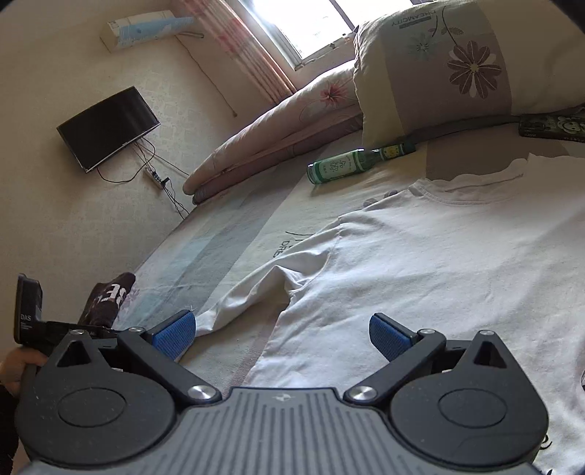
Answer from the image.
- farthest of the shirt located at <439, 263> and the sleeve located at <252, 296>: sleeve
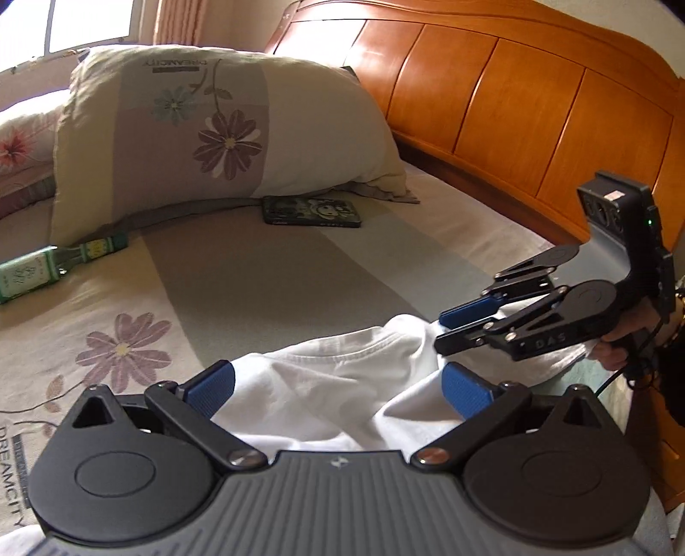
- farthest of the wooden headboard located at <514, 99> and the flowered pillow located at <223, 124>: wooden headboard
